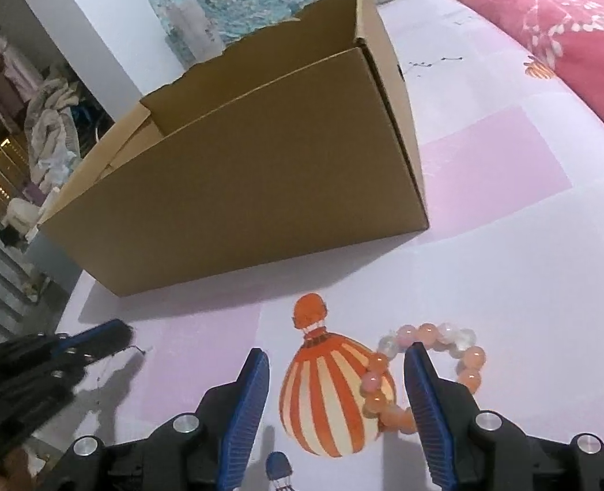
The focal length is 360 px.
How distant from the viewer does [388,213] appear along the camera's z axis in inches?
7.42

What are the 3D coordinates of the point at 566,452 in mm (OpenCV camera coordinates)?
(61, 48, 55)

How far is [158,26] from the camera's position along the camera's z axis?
1707 mm

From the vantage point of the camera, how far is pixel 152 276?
27.6 cm

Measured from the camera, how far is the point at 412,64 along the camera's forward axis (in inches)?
13.45

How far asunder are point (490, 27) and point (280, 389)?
42.9 cm

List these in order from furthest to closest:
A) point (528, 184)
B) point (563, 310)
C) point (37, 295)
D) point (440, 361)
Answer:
point (37, 295), point (528, 184), point (440, 361), point (563, 310)

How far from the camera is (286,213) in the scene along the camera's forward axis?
19.8cm

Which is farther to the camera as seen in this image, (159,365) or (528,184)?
(159,365)

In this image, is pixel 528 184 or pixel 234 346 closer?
pixel 528 184

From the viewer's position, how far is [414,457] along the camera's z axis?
0.120 meters

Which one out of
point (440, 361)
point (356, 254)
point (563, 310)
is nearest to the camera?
point (563, 310)

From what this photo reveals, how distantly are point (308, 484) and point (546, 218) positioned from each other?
0.172 meters

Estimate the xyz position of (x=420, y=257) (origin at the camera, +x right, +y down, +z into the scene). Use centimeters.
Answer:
(6.4, 0.6, 18.4)

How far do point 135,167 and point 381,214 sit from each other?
138 millimetres

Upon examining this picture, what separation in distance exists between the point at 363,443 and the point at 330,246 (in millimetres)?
118

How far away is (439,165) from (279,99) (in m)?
0.126

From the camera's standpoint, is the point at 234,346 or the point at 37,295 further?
the point at 37,295

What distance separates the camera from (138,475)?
0.060 meters

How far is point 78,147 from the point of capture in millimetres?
1636

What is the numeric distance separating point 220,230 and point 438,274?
0.130 metres

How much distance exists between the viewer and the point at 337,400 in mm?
154

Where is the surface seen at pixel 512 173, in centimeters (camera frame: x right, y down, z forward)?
(11.9, -4.3, 17.5)
